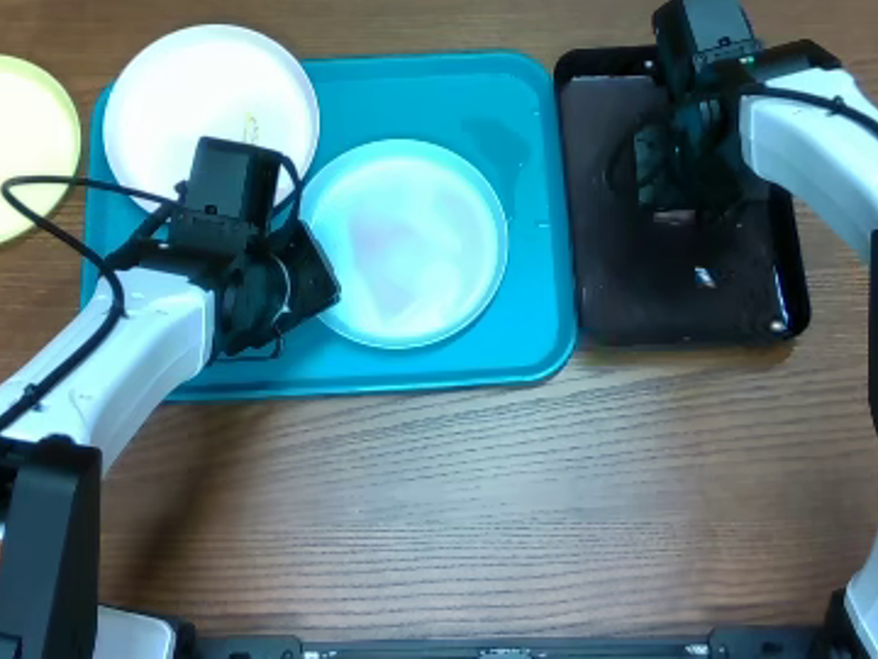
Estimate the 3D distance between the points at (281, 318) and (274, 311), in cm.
2.9
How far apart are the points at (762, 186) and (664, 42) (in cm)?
15.0
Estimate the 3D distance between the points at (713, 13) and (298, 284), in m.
0.349
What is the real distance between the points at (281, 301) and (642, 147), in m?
0.301
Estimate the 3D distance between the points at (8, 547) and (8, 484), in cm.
4.0
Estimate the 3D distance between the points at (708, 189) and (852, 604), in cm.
30.2
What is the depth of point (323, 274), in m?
0.816
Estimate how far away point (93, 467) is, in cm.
45.3
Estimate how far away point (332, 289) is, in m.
0.813
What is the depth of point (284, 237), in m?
0.825
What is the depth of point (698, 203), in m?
0.858
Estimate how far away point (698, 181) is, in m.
0.817
